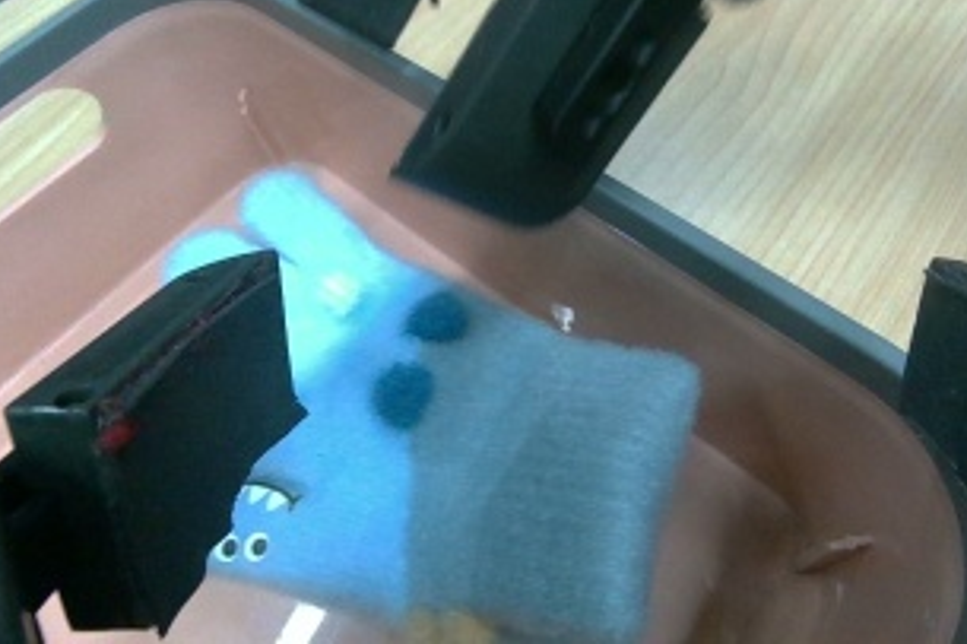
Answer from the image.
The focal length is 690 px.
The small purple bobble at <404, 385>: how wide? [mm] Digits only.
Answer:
13
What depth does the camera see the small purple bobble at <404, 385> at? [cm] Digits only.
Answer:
14.4
